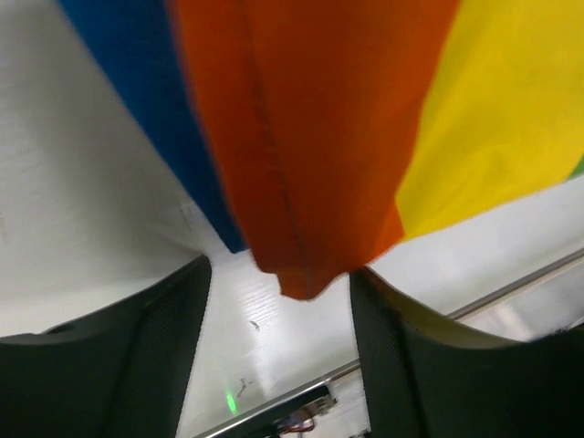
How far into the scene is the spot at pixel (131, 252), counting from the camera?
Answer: Roughly 5.1 inches.
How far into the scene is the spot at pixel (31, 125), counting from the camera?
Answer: Roughly 3.4 inches.
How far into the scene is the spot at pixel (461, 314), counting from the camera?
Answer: Roughly 14.1 inches.
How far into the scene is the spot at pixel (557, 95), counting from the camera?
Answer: Roughly 5.7 inches.
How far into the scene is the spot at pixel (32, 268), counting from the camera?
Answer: Roughly 4.6 inches.
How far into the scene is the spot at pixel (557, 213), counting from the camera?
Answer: Roughly 10.6 inches.
